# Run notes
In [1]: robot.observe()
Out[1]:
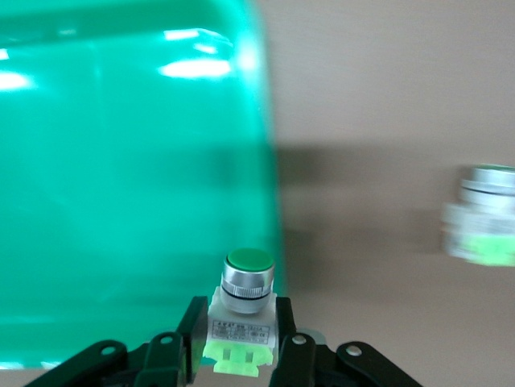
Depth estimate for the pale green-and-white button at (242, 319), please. Somewhere near 15 cm.
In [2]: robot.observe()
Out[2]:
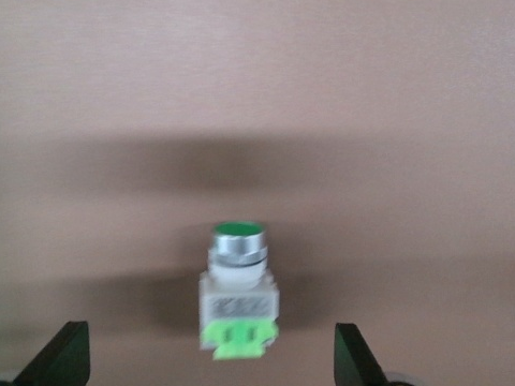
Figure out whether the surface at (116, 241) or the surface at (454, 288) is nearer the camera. The surface at (116, 241) is closest.
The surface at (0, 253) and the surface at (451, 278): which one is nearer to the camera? The surface at (0, 253), by the look of it.
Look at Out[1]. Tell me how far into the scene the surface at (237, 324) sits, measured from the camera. It's roughly 15 cm from the lens.
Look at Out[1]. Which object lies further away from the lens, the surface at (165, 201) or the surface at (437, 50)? It would be the surface at (165, 201).
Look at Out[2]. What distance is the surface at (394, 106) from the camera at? 22 cm, roughly.
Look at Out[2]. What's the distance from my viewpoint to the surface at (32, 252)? It's about 21 cm away.
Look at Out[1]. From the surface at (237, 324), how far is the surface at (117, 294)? Close to 16 cm.
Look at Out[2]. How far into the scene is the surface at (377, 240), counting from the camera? Looks like 24 cm.
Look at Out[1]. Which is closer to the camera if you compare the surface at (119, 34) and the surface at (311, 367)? Should be the surface at (311, 367).
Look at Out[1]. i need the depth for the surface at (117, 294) Roughly 27 cm from the viewpoint.
